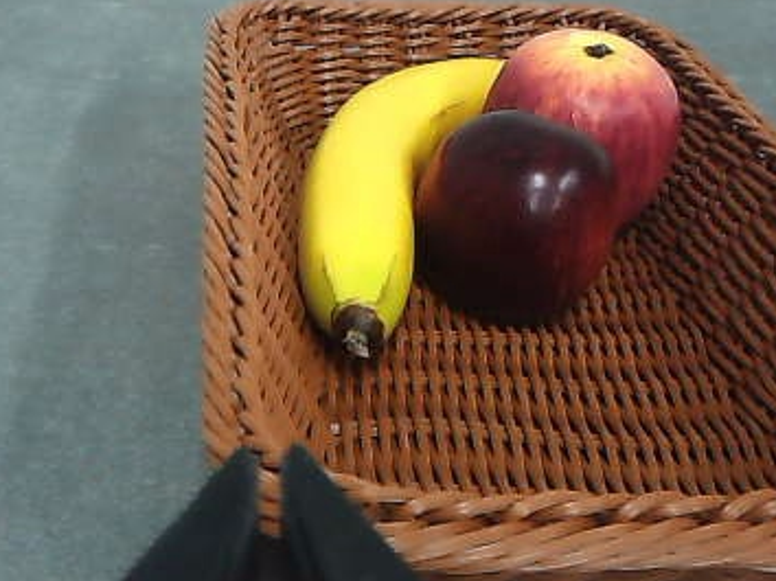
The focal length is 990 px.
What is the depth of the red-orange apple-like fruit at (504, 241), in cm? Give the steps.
True size ≈ 6.6 cm
Edges: (478, 317), (548, 121)
Size in pixels = √((548 − 478)² + (317 − 121)²) = 208 px
Depth = focal length × true size ÷ size in pixels = 990 × 6.6 ÷ 208 = 31.4 cm
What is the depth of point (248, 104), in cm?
35.5
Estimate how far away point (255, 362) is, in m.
0.218
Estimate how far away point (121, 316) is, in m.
0.339
